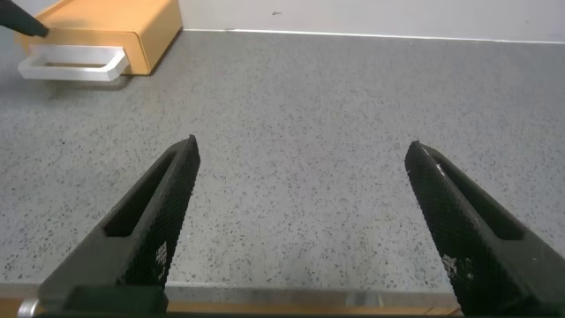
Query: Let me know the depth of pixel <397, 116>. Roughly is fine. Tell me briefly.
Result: It's 43 centimeters away.
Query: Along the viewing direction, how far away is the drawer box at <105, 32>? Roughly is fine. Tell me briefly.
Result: Somewhere near 43 centimeters.
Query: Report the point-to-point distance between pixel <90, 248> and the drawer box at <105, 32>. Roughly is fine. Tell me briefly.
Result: Somewhere around 48 centimeters.
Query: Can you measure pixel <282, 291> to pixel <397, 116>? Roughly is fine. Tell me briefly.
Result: roughly 31 centimeters
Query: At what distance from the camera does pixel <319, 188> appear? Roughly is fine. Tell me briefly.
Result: Pixel <319, 188> sits about 33 centimeters away.
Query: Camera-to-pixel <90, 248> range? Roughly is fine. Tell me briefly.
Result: Depth: 7 centimeters.
